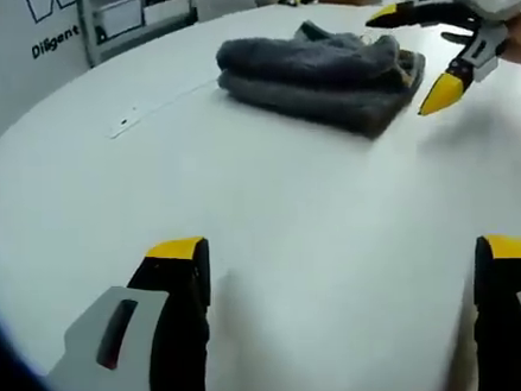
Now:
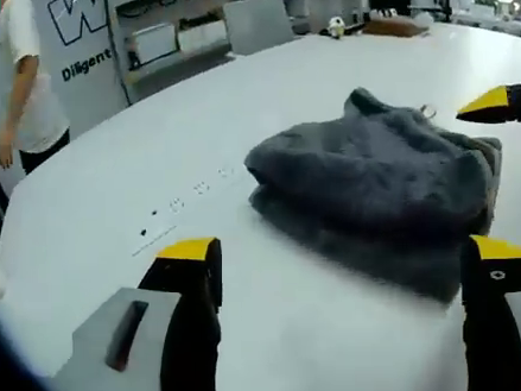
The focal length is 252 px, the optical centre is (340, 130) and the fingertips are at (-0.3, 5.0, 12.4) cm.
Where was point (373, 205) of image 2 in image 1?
[310, 61]
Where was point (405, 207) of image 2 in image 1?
[334, 60]
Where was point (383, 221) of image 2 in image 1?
[318, 70]
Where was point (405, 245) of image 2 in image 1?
[338, 93]
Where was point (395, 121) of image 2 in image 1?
[336, 42]
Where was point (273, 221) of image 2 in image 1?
[234, 95]
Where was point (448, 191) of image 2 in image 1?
[364, 52]
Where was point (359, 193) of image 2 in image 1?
[299, 57]
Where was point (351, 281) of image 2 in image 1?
[298, 124]
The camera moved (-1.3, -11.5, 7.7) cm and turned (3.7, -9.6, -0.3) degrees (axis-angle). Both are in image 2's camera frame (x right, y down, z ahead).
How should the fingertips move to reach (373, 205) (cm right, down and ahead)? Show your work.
Same point in image 1: (310, 61)
Lens distortion: small
Without the rotation = (310, 61) rotated by (-3.7, 9.6, 0.3) degrees = (353, 79)
Disparity in y = 79 - 205 = -126 px
Pixels from centre = 79 - 130 = -51 px
Depth = (focal length * move down - pixels from centre * move ahead) / disparity = (252 * (-11.5) - (-51) * 7.7) / (-126) = (-2898 - (-392.7)) / (-126) = -2505.3 / (-126) = 19.9 cm
Right of the camera ~ 2.7 cm
Down from the camera ~ 6.2 cm
From the fingertips = (right, down, depth) - fingertips = (2.7, 6.2, 19.9) - (-0.3, 5.0, 12.4) = (3.0, 1.2, 7.5) cm
Is that point where the fingertips would close? no
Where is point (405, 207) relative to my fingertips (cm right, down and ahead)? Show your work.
Same point in image 1: (334, 60)
Lens distortion: small
Without the rotation = (334, 60) rotated by (-3.7, 9.6, 0.3) degrees = (377, 77)
Disparity in y = 77 - 207 = -130 px
Pixels from centre = 77 - 130 = -53 px
Depth = (focal length * move down - pixels from centre * move ahead) / disparity = (252 * (-11.5) - (-53) * 7.7) / (-130) = (-2898 - (-408.1)) / (-130) = -2489.9 / (-130) = 19.2 cm
Right of the camera ~ 5.2 cm
Down from the camera ~ 6.2 cm
From the fingertips = (right, down, depth) - fingertips = (5.2, 6.2, 19.2) - (-0.3, 5.0, 12.4) = (5.5, 1.2, 6.8) cm
Is that point where the fingertips would close? no
